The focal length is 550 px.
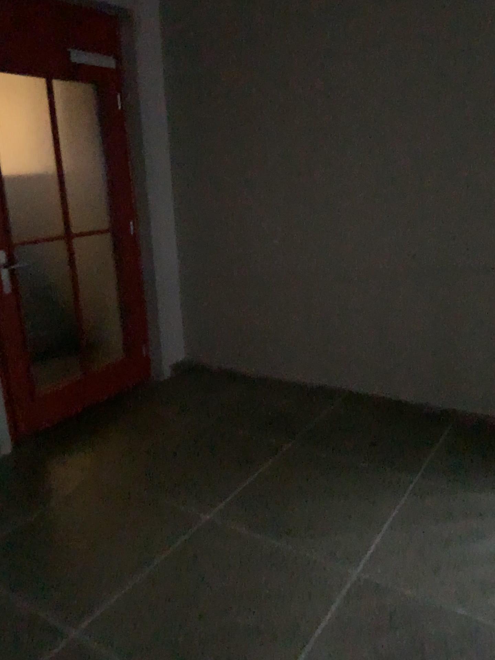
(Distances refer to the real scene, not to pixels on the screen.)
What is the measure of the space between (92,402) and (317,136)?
7.07 feet

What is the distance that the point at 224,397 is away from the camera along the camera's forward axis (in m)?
3.63

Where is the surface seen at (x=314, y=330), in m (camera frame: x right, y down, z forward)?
(0.44, 0.05, 3.54)

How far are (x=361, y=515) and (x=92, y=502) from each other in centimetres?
119

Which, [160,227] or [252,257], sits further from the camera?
[160,227]

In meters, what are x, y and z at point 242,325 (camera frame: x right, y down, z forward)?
(-0.03, 0.01, 3.84)

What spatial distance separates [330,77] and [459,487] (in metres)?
2.25

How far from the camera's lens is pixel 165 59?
3.64 metres

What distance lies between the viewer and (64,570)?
2.07 meters

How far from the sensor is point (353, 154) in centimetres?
312

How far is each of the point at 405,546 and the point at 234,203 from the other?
7.69 ft

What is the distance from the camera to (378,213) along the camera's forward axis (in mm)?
3121

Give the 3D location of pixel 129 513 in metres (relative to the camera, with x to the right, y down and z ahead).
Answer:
(-0.51, 0.83, 2.41)

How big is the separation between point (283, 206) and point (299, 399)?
1226 mm

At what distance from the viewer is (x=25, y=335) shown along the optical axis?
3094mm

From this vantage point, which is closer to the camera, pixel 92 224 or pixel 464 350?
pixel 464 350

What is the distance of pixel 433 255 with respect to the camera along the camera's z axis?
3.01 meters

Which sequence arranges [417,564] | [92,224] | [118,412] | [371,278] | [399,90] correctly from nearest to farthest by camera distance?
[417,564] → [399,90] → [371,278] → [118,412] → [92,224]

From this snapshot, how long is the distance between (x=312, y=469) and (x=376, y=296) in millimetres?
1123

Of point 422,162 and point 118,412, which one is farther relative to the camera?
point 118,412

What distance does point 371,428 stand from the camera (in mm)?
3104

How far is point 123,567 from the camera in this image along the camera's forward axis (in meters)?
2.07

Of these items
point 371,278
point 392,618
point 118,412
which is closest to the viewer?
point 392,618
